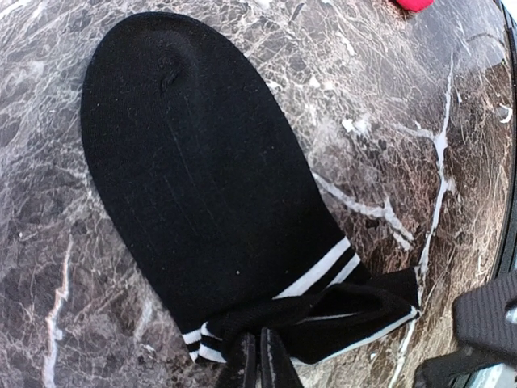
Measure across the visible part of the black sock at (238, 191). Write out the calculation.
Actual size ≈ 7.6 cm
Endpoints: (140, 269), (298, 145)
Apparent size = √((298 − 140)² + (269 − 145)²) = 201 px
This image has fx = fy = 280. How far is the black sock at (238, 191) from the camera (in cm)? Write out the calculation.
Distance = focal length × actual size / apparent size = 280 × 7.6 / 201 = 10.6 cm
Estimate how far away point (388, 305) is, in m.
0.080
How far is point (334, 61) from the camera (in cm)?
12.3
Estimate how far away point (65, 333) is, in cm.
7.9
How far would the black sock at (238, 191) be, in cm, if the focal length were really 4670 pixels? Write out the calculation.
Distance = focal length × actual size / apparent size = 4670 × 7.6 / 201 = 176.6 cm
